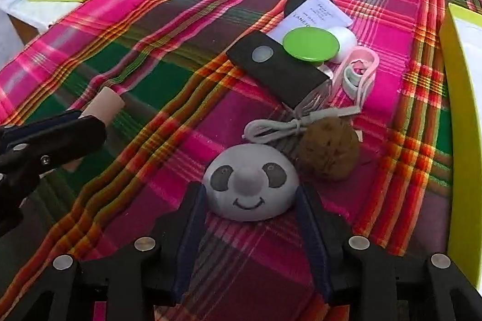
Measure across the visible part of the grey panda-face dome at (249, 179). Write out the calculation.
Physical size ≈ 3.8 cm
Endpoints: (239, 144), (262, 221)
Size in the image = sqrt((262 - 239)^2 + (221 - 144)^2) = 80 px
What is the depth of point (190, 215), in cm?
9.4
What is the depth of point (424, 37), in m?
0.205
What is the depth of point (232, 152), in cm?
13.3
